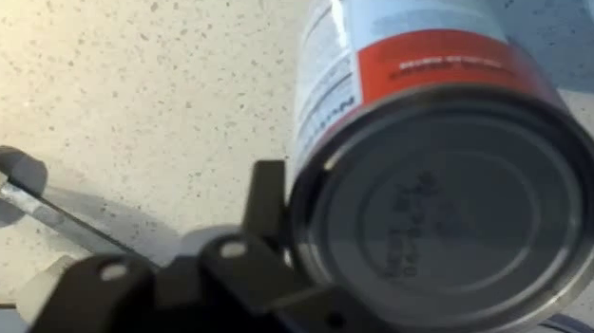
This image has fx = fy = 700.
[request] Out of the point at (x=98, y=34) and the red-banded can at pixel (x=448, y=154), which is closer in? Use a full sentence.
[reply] The point at (x=98, y=34) and the red-banded can at pixel (x=448, y=154) differ in depth, and the closer of them is the red-banded can at pixel (x=448, y=154).
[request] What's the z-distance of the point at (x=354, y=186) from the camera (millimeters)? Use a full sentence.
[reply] The distance between the lens and the point at (x=354, y=186) is 150 millimeters.
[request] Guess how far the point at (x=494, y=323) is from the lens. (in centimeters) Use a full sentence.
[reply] From the lens, the point at (x=494, y=323) is about 16.6 centimeters away.
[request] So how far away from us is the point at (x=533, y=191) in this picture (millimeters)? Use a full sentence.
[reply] The estimated depth of the point at (x=533, y=191) from the camera is 152 millimeters.
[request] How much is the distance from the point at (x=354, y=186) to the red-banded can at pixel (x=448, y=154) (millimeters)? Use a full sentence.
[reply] The red-banded can at pixel (x=448, y=154) lies at a distance from the point at (x=354, y=186) of about 21 millimeters.
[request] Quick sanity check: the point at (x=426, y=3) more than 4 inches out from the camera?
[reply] Yes.
